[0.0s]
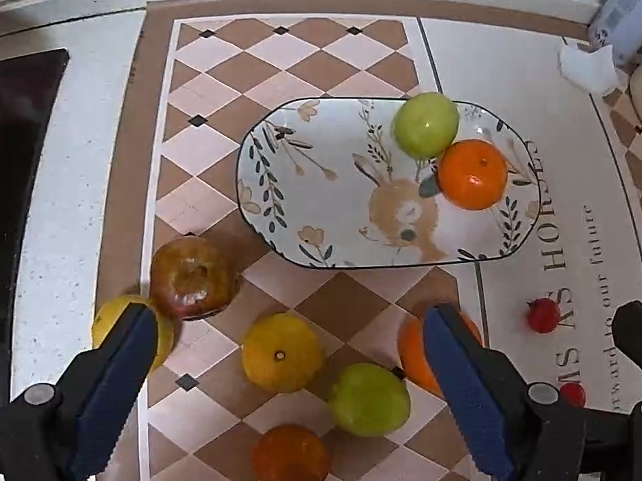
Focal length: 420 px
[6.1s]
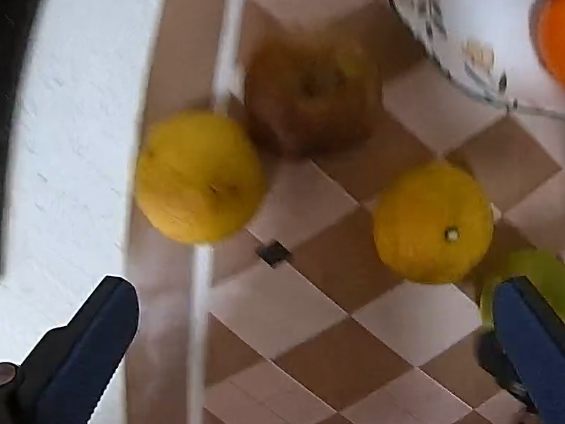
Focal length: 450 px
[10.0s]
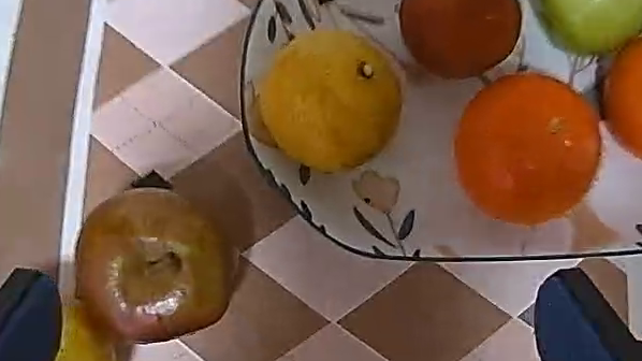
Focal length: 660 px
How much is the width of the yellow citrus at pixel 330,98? 2.3 in
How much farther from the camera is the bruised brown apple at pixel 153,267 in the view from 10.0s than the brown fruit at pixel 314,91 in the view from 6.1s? 2.0 in
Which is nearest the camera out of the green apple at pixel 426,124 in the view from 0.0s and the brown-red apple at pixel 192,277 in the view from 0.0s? The brown-red apple
